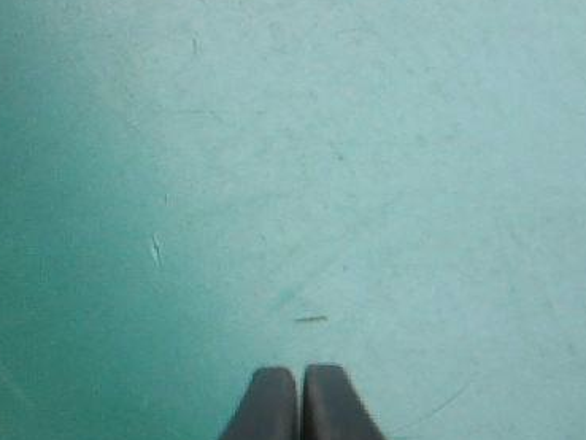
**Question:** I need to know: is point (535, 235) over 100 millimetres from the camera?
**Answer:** Yes

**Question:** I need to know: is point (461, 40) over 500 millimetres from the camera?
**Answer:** No

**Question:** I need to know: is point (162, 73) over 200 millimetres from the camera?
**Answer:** Yes

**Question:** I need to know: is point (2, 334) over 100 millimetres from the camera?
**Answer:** Yes

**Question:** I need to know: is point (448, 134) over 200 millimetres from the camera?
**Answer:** Yes

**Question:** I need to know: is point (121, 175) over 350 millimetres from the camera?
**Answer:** No

